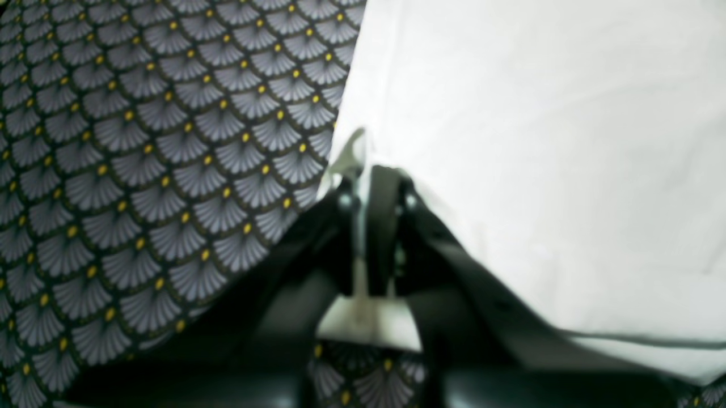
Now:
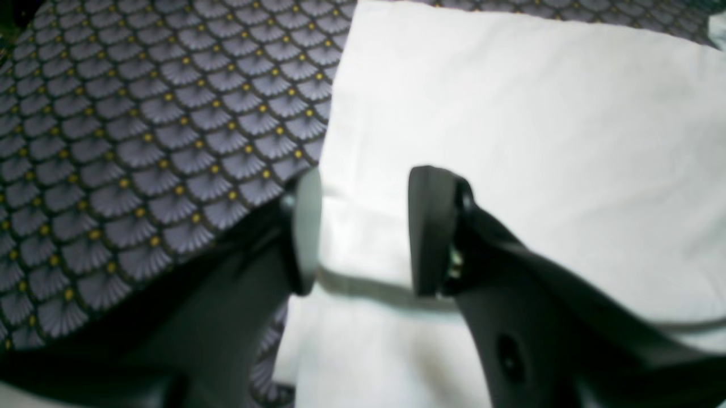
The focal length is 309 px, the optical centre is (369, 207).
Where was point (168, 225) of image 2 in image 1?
[215, 66]
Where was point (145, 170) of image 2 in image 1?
[191, 18]
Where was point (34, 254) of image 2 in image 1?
[86, 82]
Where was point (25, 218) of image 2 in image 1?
[75, 52]
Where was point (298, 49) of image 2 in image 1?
out of view
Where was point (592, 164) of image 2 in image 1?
[616, 46]
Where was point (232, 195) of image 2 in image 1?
[275, 46]
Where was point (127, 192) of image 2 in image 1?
[174, 36]
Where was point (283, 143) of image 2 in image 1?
[324, 6]
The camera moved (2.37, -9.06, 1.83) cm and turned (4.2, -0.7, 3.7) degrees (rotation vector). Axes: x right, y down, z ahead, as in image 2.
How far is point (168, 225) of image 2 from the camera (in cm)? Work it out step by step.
In image 1: (215, 66)
Lens distortion: small
Without the rotation = (215, 66) rotated by (-4.2, 0.7, -3.7) degrees = (216, 103)
Disparity in y = 103 − 225 = -122 px
Pixels from centre = 103 − 207 = -104 px
Depth = (focal length × move down − pixels from centre × move ahead) ÷ disparity = (309 × (-9.06) − (-104) × 1.83) ÷ (-122) = (-2799.54 − (-190.32)) ÷ (-122) = -2609.22 ÷ (-122) = 21.4 cm
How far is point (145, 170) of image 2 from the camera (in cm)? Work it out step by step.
In image 1: (191, 18)
Lens distortion: small
Without the rotation = (191, 18) rotated by (-4.2, 0.7, -3.7) degrees = (192, 60)
Disparity in y = 60 − 170 = -110 px
Pixels from centre = 60 − 207 = -147 px
Depth = (focal length × move down − pixels from centre × move ahead) ÷ disparity = (309 × (-9.06) − (-147) × 1.83) ÷ (-110) = (-2799.54 − (-269.01)) ÷ (-110) = -2530.53 ÷ (-110) = 23.0 cm
